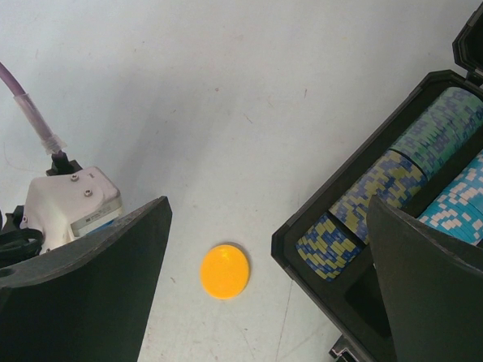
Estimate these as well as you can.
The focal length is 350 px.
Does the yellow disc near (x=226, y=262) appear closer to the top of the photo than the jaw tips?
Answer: no
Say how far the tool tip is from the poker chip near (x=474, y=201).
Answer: 160 mm
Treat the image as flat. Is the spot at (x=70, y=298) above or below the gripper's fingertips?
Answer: below
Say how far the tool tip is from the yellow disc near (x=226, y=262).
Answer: 205 mm
